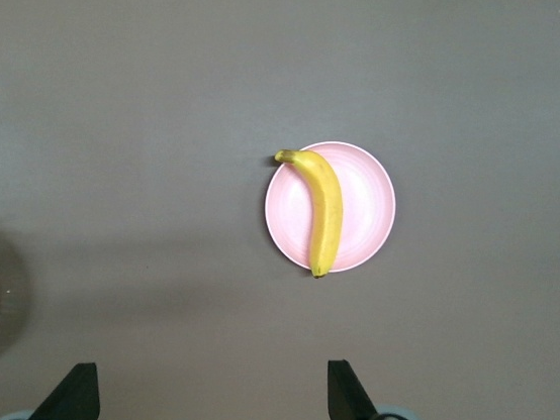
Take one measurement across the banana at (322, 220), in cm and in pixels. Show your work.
True span ≈ 16.7 cm
Endpoints: (300, 150), (335, 259)
Span in the image = √((335 − 300)² + (259 − 150)²) = 114 px
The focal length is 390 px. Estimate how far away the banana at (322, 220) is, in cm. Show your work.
Depth = focal length × true span / span in the image = 390 × 16.7 / 114 = 57.1 cm
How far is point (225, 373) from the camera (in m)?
0.637
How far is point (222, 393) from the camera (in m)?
0.640
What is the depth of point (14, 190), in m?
0.597
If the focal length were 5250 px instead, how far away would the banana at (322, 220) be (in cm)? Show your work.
Depth = focal length × true span / span in the image = 5250 × 16.7 / 114 = 769.1 cm
